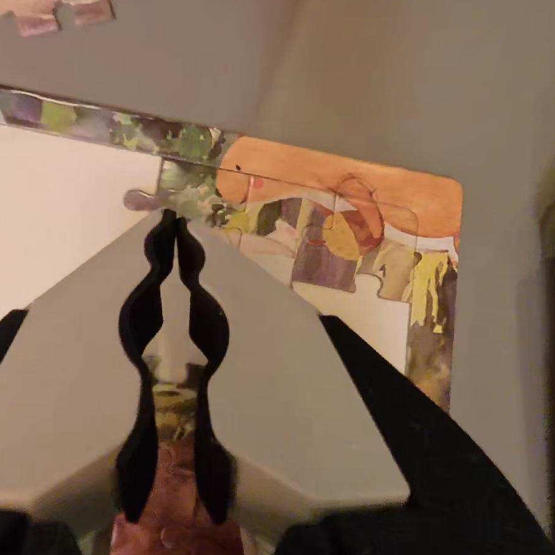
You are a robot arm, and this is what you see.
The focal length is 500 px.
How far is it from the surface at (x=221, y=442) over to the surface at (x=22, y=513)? The distance is about 2.8 cm.
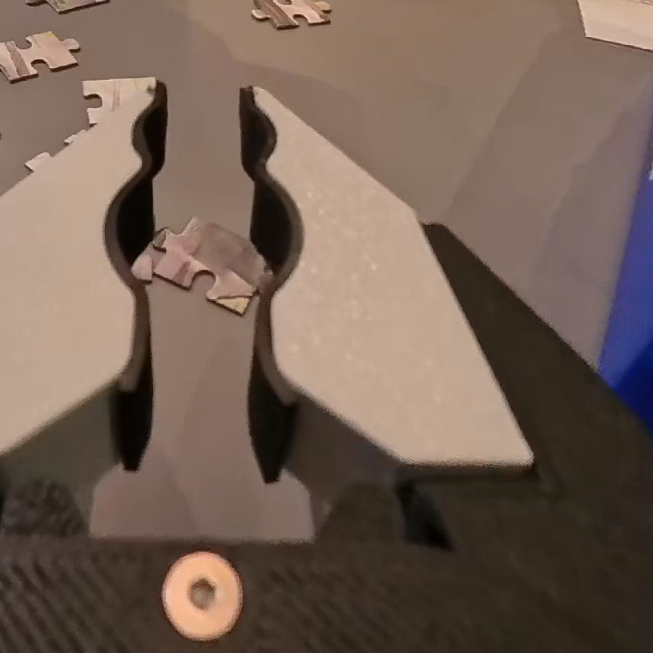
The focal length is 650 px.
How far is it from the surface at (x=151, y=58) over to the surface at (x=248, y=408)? The distance is about 18.5 cm.
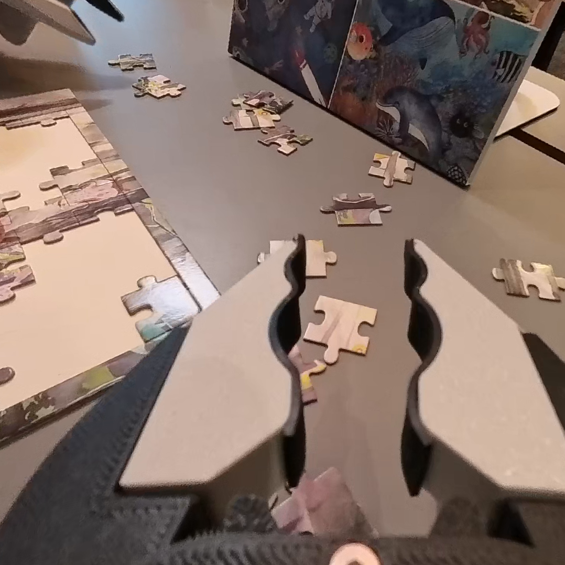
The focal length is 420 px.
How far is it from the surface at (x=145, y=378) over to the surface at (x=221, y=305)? The distance is about 2.5 cm.
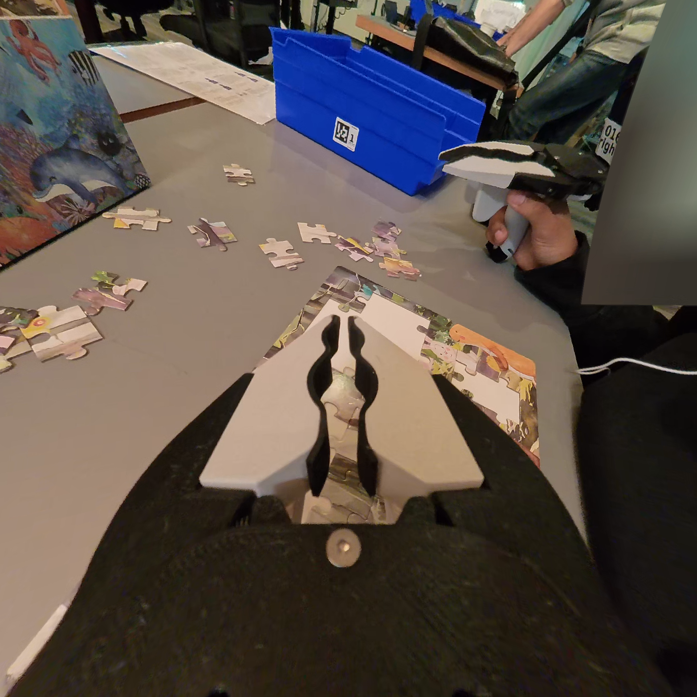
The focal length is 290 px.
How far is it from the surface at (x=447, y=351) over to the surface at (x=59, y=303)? The distance is about 29.2 cm.
